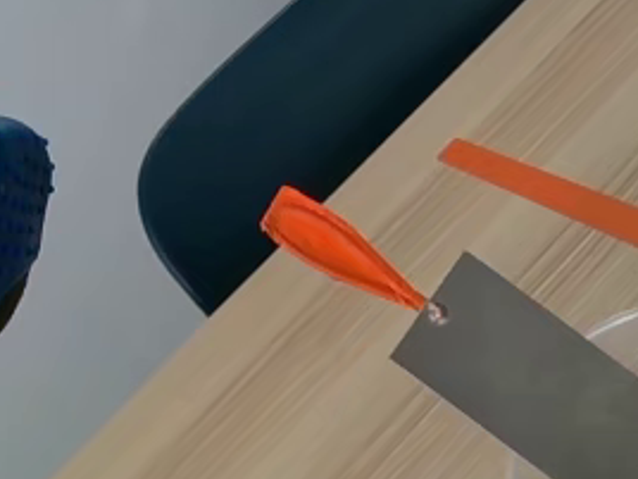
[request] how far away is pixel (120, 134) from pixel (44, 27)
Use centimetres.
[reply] 18.6 centimetres
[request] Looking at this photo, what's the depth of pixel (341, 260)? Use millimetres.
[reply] 294 millimetres
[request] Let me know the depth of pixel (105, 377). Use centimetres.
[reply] 124.0 centimetres
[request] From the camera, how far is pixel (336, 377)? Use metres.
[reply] 0.502 metres
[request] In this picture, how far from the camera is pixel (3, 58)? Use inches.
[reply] 49.1 inches
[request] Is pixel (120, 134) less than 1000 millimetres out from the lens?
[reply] No
